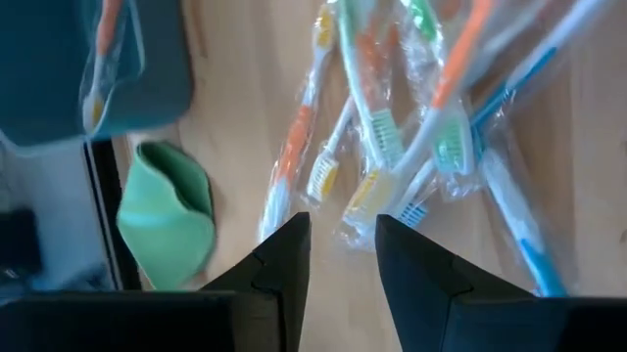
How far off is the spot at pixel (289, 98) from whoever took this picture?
0.218 meters from the camera.
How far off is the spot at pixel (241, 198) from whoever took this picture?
0.250 meters from the camera.
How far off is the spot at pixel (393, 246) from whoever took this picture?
0.085 meters from the camera.
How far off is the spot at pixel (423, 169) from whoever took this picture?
0.148 meters from the camera.
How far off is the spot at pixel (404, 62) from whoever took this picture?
0.168 meters from the camera.
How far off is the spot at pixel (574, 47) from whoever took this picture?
0.147 meters from the camera.
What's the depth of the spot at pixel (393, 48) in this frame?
It's 0.172 meters away.
